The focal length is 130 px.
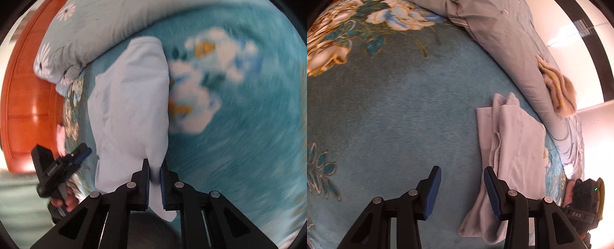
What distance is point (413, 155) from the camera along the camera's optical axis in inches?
5.12

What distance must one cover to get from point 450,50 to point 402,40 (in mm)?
88

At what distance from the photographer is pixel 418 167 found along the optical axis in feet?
0.426

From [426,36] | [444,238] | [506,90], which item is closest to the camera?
[444,238]

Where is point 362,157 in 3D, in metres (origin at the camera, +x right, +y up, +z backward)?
(-0.105, -0.032, -0.099)

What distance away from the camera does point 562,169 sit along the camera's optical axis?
42.9 centimetres

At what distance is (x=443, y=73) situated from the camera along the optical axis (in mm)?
176

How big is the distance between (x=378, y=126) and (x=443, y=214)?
134 mm

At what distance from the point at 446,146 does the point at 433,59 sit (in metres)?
0.134

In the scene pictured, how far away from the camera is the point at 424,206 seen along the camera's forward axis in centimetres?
6.3

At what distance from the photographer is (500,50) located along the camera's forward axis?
0.748 feet

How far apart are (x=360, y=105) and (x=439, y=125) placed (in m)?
0.103

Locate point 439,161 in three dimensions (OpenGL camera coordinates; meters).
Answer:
(-0.025, -0.045, -0.144)

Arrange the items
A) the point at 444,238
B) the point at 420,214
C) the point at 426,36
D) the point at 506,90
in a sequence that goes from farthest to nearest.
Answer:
the point at 506,90, the point at 426,36, the point at 444,238, the point at 420,214

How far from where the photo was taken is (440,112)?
159 mm

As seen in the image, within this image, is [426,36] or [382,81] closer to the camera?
[382,81]

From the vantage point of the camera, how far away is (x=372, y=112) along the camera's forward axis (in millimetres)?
115

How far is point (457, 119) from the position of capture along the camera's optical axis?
0.170 metres

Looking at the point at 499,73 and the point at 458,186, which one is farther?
the point at 499,73

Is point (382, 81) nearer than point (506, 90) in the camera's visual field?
Yes

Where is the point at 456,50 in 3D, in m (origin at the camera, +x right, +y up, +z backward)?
(-0.008, 0.139, -0.203)

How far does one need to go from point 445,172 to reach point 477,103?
115mm

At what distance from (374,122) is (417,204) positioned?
0.326 feet
